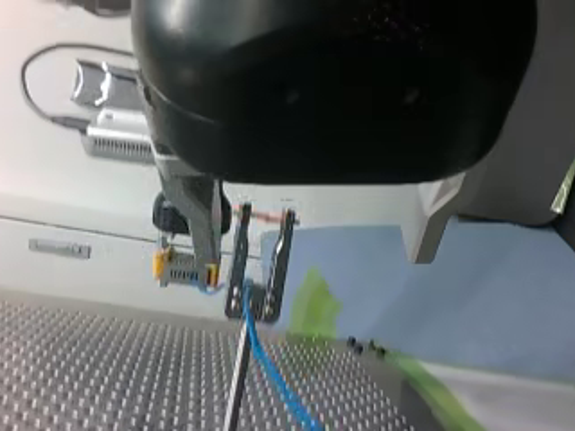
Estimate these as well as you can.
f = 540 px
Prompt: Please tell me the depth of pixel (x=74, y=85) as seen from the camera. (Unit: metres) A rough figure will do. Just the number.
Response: 1.30

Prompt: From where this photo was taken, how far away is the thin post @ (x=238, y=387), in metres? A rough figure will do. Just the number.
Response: 0.30

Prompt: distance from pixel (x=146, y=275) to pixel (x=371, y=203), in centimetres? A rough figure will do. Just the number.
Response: 59

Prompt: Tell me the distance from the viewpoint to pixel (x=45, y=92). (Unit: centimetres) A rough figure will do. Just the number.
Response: 130

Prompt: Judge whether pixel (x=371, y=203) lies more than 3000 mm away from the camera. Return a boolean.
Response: False

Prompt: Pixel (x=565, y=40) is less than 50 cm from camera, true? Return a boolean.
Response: False

